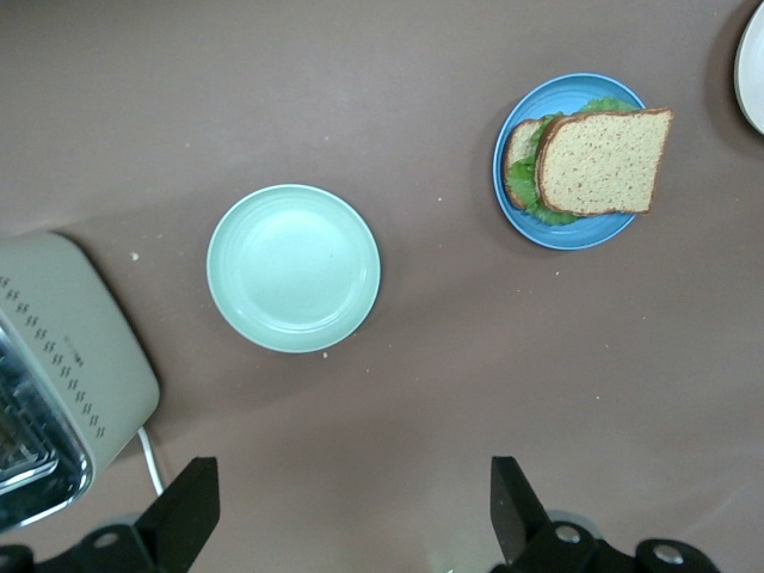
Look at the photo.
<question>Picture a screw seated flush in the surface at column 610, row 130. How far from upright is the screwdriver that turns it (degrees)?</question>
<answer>9 degrees.</answer>
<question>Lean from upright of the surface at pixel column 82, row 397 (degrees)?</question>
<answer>0 degrees.</answer>
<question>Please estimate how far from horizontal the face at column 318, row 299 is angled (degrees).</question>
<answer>2 degrees.</answer>
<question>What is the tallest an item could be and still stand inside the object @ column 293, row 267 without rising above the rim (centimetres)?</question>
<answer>1.6 cm.</answer>
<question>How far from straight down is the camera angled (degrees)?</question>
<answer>14 degrees.</answer>
